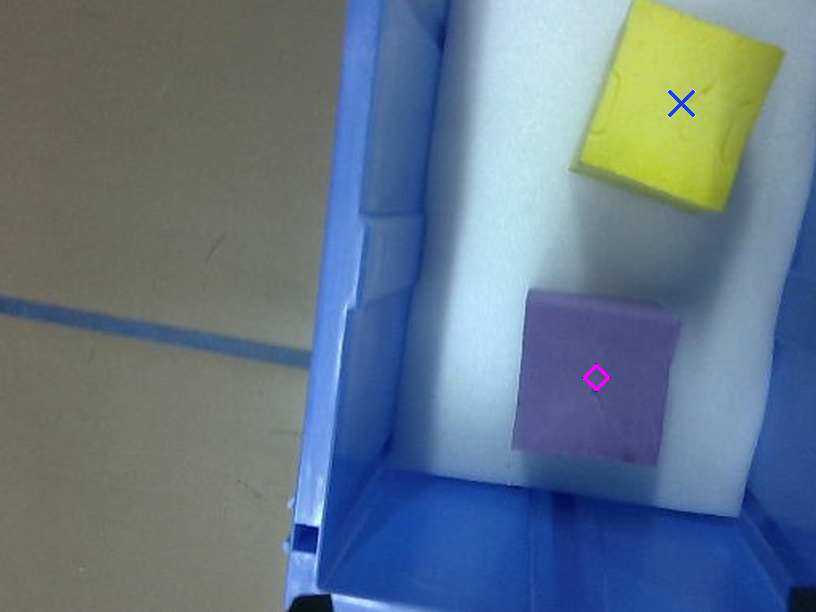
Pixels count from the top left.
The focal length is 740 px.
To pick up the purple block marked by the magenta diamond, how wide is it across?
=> 5.8 cm.
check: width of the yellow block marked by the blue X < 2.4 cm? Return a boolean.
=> False
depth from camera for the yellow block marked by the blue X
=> 27.3 cm.
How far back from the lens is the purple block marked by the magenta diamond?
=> 28.7 cm.
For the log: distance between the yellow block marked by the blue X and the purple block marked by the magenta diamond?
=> 10.7 cm.
